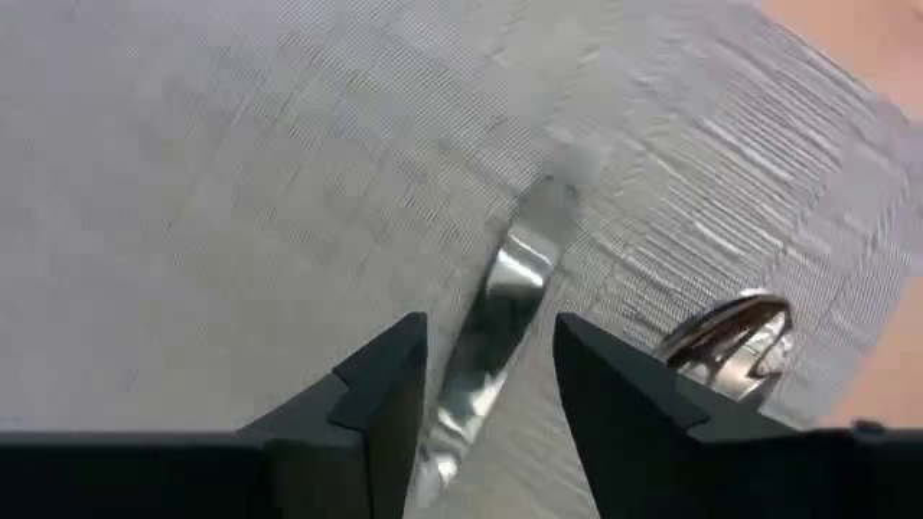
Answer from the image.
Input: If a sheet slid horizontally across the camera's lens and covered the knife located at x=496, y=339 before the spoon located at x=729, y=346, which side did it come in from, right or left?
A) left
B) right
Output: A)
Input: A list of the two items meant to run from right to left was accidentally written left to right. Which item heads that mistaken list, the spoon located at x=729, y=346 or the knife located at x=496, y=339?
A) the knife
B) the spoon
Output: A)
